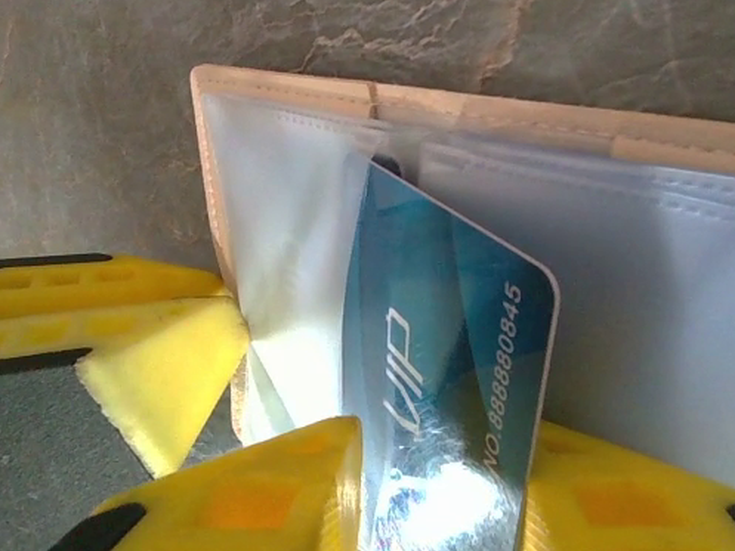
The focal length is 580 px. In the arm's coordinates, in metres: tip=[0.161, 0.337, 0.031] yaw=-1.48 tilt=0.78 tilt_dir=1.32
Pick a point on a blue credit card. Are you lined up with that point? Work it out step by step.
Blue credit card: pixel (450, 312)
Going straight down, the gripper lands at: (434, 444)
Error right in the image ≈ 0.006 m
Error up in the image ≈ 0.026 m
Image right, in the arm's axes = (cos(yaw), sin(yaw)) = (cos(-1.48), sin(-1.48)) = (0.091, -0.996)
Image up, in the arm's axes = (-sin(yaw), cos(yaw)) = (0.996, 0.091)
Move = error right * image right + error up * image up = 0.006 * (0.091, -0.996) + 0.026 * (0.996, 0.091) = (0.026, -0.004) m
Target = tip + move = (0.161, 0.337) + (0.026, -0.004) = (0.187, 0.333) m
Length of the move = sqrt(0.026^2 + (-0.004)^2) = 0.026 m
Lined up (within 0.02 m)? 0.026 >= 0.02, so no
